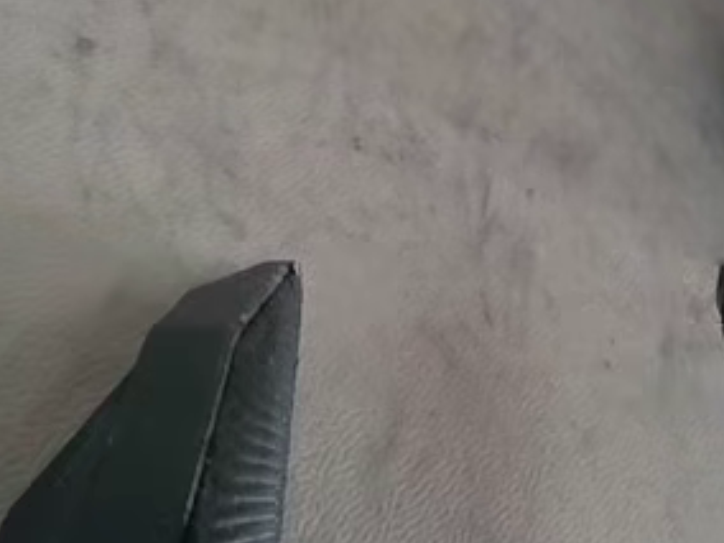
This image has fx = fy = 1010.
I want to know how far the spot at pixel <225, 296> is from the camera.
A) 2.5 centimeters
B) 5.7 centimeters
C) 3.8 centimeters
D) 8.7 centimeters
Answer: D)
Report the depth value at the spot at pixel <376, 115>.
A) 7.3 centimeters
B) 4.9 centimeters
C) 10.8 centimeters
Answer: C)
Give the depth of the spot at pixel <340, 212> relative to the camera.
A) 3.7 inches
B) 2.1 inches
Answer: A)
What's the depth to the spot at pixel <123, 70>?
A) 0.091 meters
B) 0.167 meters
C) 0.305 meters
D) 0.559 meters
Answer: A)
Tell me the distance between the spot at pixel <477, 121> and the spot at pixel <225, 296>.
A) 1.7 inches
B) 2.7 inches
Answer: A)
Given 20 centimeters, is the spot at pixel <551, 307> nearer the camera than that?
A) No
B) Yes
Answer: B)
